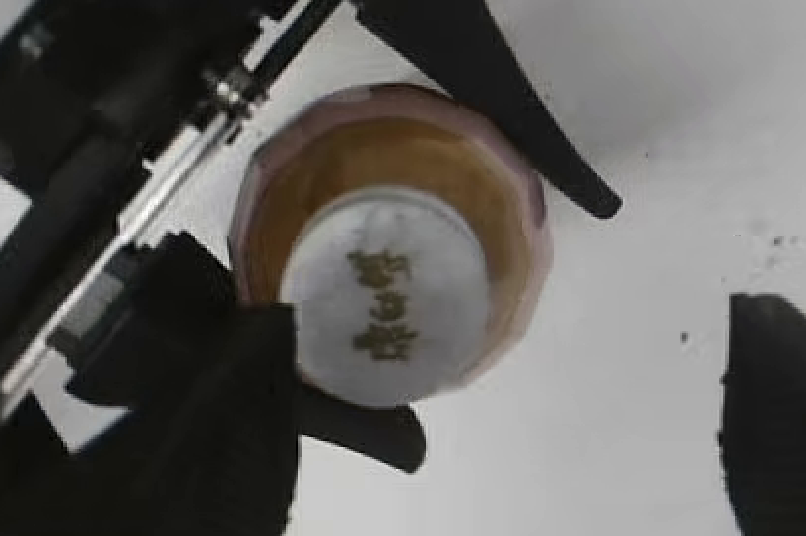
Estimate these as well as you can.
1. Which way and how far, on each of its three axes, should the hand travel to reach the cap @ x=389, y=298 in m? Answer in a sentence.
0.016 metres left, 0.007 metres up and 0.006 metres forward to get there.
